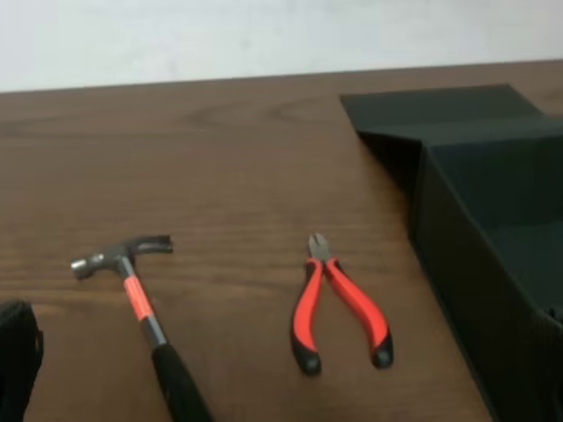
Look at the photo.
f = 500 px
Please report the distance between the fingertips and the black handle at (183, 399). Answer in a sentence. Answer: Distance is 188mm.
